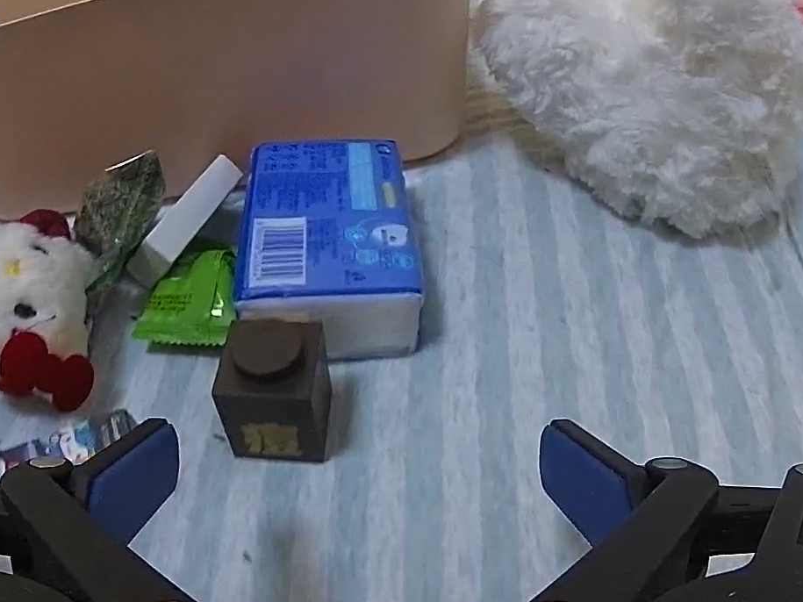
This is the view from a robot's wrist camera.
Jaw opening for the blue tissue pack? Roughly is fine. 7 centimetres
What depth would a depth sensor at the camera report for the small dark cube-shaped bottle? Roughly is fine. 20 centimetres
